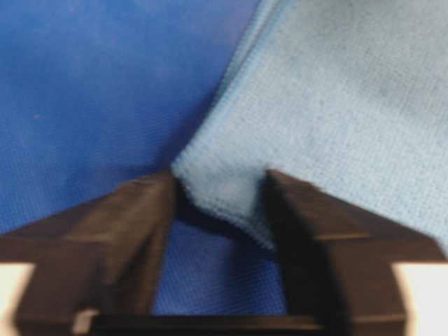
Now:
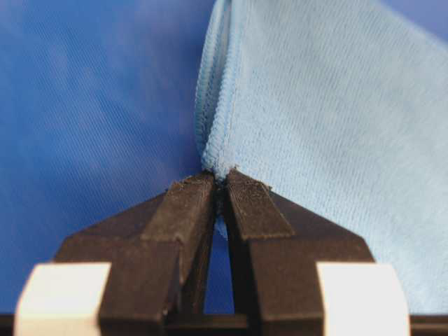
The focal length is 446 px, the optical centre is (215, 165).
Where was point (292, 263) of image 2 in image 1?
on the gripper
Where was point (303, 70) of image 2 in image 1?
out of view
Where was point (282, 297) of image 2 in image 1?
on the gripper
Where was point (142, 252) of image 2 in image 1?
on the gripper
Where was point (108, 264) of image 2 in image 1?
on the gripper
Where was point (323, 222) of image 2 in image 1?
on the gripper
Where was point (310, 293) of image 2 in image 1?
on the gripper
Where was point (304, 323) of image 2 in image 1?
on the gripper
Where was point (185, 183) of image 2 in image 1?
on the gripper
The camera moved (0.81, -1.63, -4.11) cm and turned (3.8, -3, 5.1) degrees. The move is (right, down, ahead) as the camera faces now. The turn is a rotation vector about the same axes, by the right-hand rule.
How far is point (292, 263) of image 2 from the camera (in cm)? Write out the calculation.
In image 1: it moves with the camera, so can't triangulate
Depth by eye ≈ 8.5 cm
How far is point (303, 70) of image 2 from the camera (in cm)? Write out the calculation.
In image 1: out of view, so can't triangulate
Depth by eye ≈ 20.1 cm
